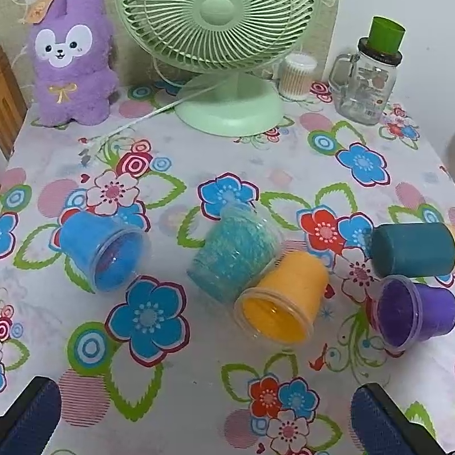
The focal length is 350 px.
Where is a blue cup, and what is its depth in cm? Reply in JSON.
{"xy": [106, 248], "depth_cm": 35.0}
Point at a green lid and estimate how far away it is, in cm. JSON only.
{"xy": [385, 37], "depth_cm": 37.0}
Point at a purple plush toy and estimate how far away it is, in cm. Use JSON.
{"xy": [72, 43], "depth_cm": 39.1}
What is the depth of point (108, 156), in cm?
46.6
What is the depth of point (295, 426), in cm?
30.5
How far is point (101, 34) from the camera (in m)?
0.399
